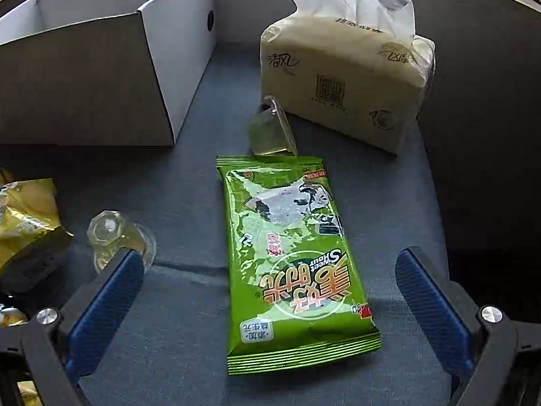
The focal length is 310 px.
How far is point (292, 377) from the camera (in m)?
0.133
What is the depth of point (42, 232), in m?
0.135
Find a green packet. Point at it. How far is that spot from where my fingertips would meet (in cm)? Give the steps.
Where the fingertips would meet: pixel (268, 247), depth ≈ 12.9 cm
Green packet: pixel (301, 309), depth ≈ 14.2 cm
Ahead = object depth - fingertip depth = 14.2 - 12.9 = 1.3 cm
Right of the fingertips ≈ 1.7 cm
Down from the fingertips ≈ 3.8 cm
Total distance = √(ahead² + right² + down²) = √(1.3² + 1.7² + 3.8²) = 4.4 cm
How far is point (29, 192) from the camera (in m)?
0.172
